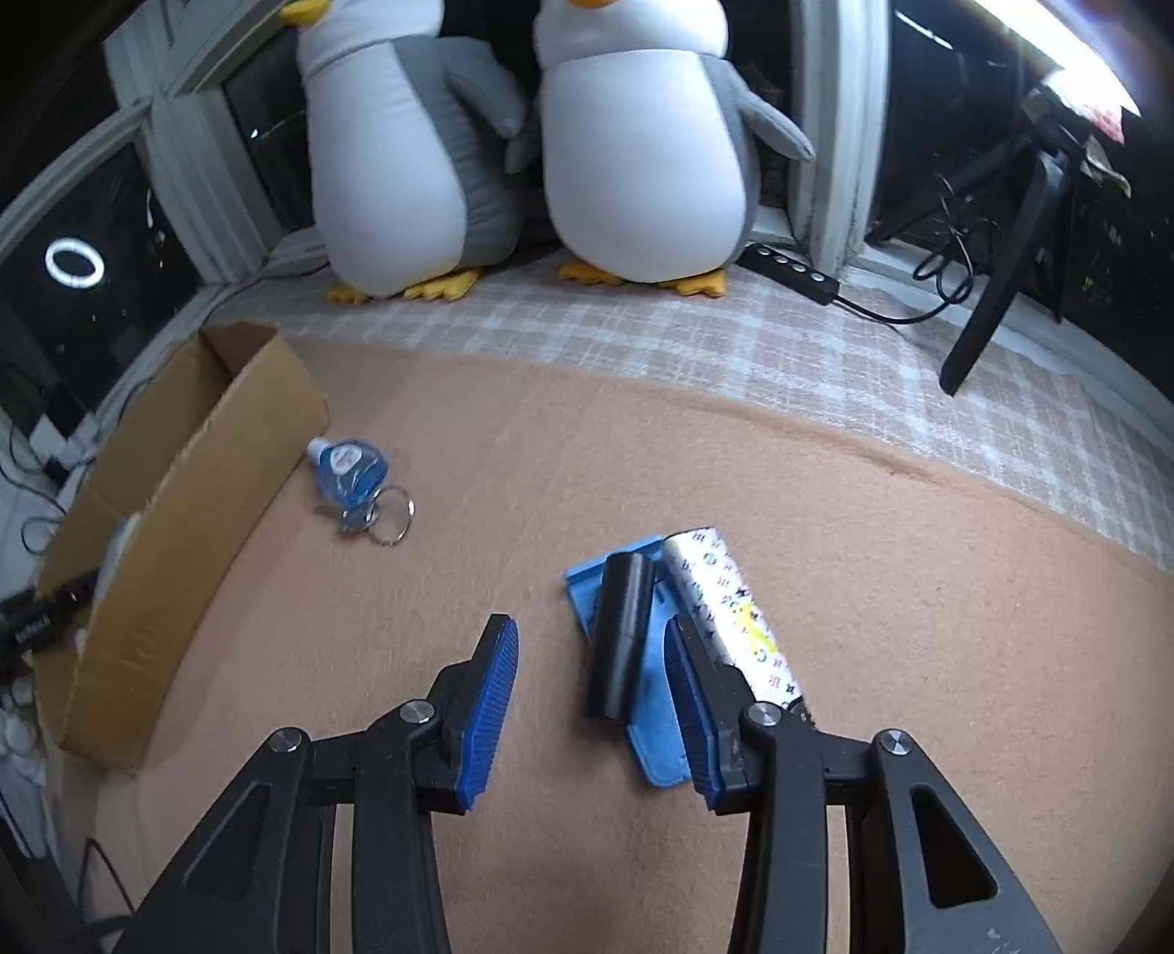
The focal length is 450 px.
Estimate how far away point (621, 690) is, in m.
0.118
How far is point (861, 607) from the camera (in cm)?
13.7
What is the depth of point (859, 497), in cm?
15.9
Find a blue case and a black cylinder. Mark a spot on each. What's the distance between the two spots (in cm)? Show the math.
Blue case: at (654, 733), depth ≈ 12.6 cm
Black cylinder: at (629, 574), depth ≈ 13.2 cm
Offset in the image plane ≈ 5.0 cm
Depth offset = 13.2 - 12.6 = 0.6 cm
Straight-line distance = √(offset in the image plane² + depth offset²) = √(5.0² + 0.6²) = 5.0 cm
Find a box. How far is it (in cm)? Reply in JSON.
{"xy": [202, 452], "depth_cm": 14.7}
